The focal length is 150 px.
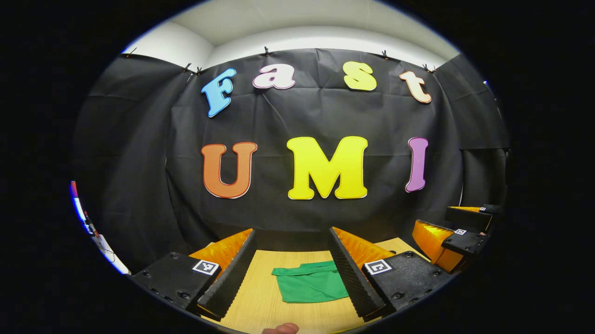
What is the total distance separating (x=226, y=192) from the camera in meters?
0.670

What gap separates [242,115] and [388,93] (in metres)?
0.848

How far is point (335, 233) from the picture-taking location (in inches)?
5.17

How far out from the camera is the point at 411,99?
61.3 centimetres

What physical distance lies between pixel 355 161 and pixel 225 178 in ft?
2.068

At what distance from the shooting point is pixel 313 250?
2.196 feet

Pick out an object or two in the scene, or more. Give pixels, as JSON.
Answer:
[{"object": "tabletop", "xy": [260, 297]}, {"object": "compactly folded shirt", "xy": [310, 281]}]

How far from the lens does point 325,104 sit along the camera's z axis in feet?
2.191

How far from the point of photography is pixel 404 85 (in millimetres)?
623

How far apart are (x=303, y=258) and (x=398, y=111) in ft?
3.359

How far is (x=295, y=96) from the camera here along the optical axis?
68.5 centimetres

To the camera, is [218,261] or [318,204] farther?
[318,204]

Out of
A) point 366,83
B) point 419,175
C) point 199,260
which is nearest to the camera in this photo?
point 199,260

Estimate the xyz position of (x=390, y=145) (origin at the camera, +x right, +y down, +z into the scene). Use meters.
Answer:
(0.463, -0.134, 0.619)

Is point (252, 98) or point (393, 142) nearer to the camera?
point (393, 142)

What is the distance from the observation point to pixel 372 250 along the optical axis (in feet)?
0.287

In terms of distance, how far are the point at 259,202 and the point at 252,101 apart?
601mm

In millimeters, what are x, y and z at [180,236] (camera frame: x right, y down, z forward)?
(-728, 480, 627)
